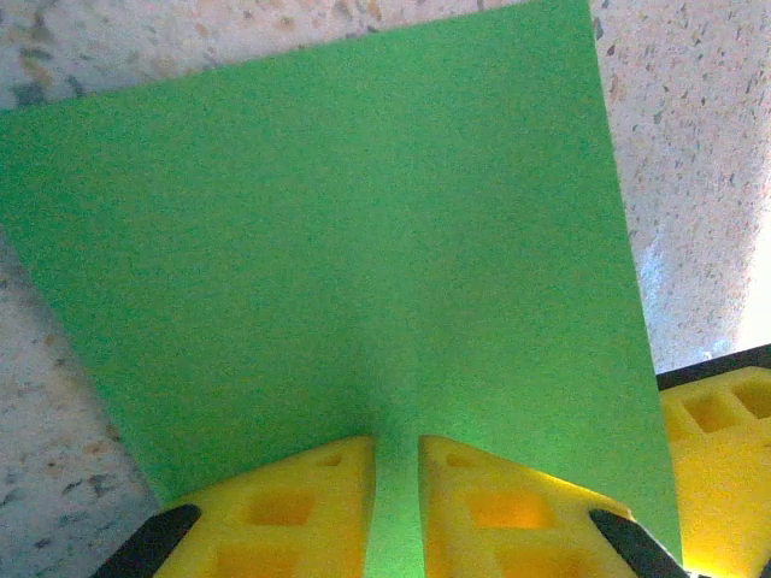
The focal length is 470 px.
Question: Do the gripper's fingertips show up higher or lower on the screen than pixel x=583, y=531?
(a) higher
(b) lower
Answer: a

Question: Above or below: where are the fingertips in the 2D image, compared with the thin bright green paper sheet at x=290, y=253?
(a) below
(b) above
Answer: a

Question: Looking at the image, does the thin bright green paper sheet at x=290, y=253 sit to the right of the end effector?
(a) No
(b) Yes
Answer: a

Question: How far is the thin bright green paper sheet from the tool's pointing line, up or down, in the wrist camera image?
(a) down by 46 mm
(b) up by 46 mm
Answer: b

